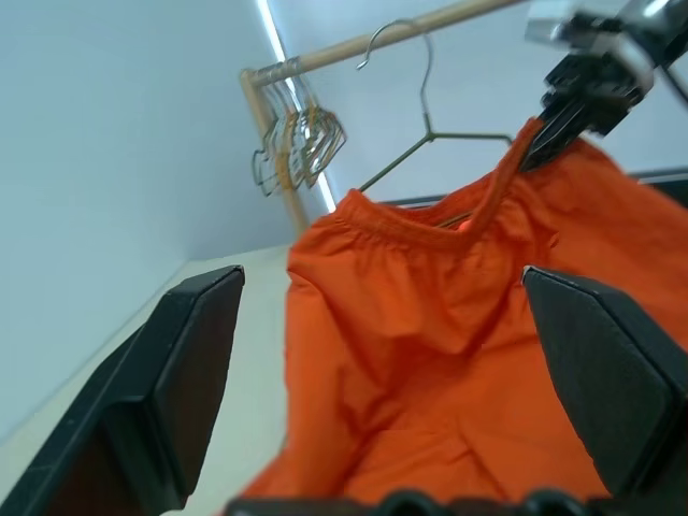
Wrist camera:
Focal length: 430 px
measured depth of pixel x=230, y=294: 9.3 cm
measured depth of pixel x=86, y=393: 6.2 cm
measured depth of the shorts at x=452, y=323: 33.5 cm
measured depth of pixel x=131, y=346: 6.8 cm
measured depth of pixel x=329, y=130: 83.2 cm
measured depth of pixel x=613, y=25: 28.7 cm
